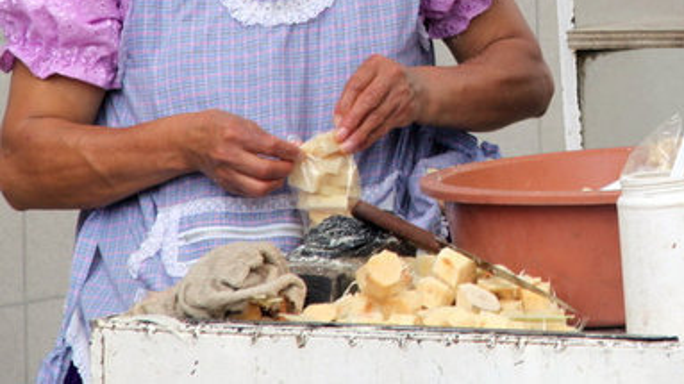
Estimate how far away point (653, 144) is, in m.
3.865
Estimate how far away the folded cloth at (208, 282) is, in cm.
400.4
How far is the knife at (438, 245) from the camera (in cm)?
427.7
